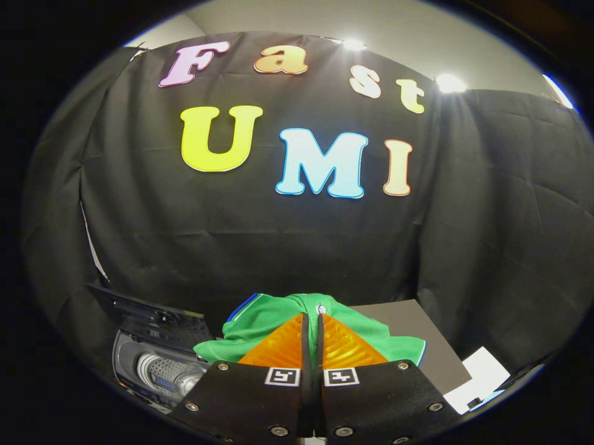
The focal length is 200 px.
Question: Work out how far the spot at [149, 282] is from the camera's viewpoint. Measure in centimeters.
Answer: about 71.3 centimeters

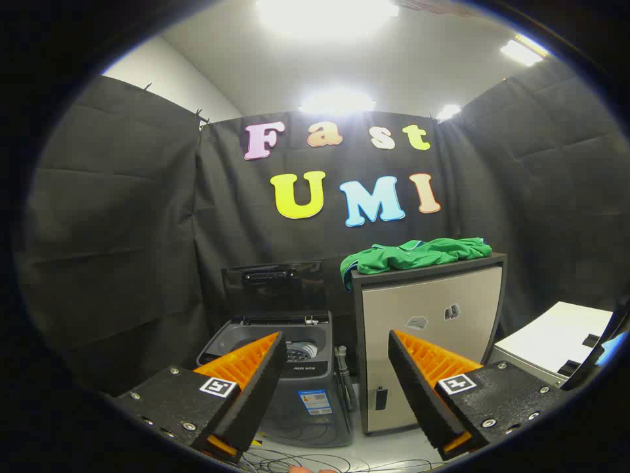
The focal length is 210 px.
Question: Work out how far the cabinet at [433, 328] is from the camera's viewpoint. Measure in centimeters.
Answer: about 40.3 centimeters

